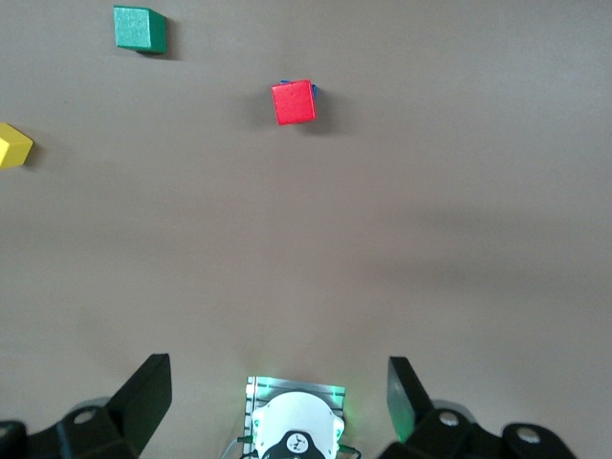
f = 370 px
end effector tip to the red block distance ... 385 millimeters.
